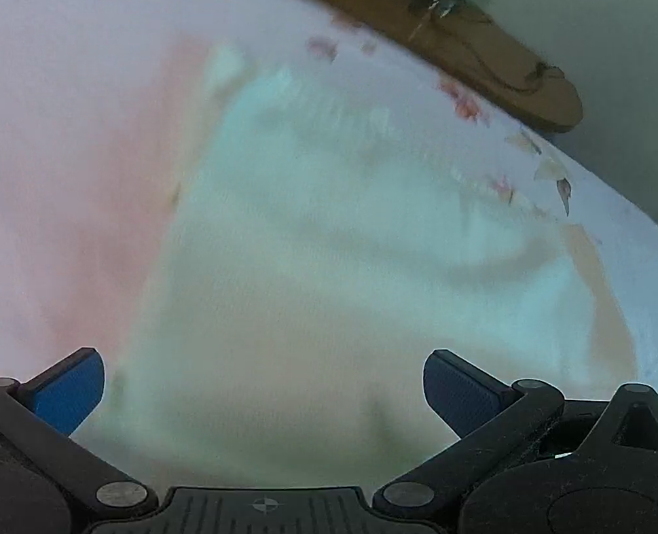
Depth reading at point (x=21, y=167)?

approx. 20.4cm

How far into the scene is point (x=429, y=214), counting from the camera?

approx. 34.3cm

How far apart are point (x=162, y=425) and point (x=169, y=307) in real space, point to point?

approx. 5.4cm

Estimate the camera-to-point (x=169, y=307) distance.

approx. 20.8cm

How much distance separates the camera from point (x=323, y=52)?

approx. 40.6cm

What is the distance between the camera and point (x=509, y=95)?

approx. 83.5cm

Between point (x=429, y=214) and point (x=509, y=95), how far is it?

approx. 62.7cm

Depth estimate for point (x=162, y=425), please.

approx. 17.9cm

